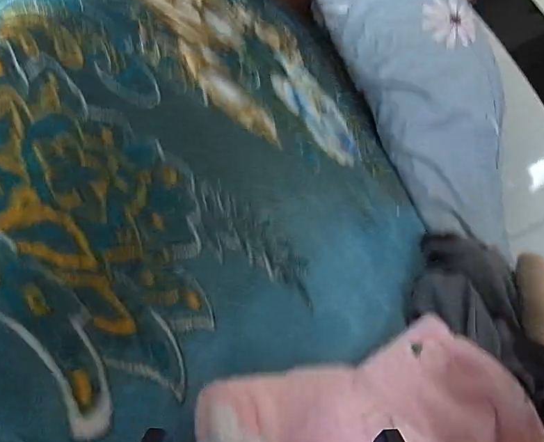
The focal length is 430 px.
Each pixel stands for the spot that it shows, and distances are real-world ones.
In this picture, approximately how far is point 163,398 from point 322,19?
85.3cm

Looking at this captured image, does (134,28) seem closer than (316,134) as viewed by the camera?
Yes

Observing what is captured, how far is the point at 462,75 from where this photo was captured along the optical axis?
0.760 meters

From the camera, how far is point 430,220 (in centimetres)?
70.6

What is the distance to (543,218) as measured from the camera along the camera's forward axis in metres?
1.620

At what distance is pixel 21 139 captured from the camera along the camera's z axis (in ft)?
0.502

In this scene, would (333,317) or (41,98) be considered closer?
(41,98)

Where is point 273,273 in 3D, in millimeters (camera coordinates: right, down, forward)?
(1, 30, 245)

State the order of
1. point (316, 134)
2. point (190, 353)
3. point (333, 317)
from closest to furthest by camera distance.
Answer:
point (190, 353) < point (333, 317) < point (316, 134)

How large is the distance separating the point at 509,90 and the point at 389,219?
1.502 metres

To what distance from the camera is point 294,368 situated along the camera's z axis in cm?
20.9

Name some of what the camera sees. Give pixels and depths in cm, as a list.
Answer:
- teal flowered blanket (63, 281): 13.4 cm

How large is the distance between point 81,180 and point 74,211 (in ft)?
0.062

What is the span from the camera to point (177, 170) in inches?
9.04

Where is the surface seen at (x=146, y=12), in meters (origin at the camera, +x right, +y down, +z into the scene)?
(-0.105, -0.188, 0.331)

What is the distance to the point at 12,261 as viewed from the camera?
0.122 m

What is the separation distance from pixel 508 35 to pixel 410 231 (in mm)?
1549

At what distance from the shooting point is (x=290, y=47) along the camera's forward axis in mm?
635
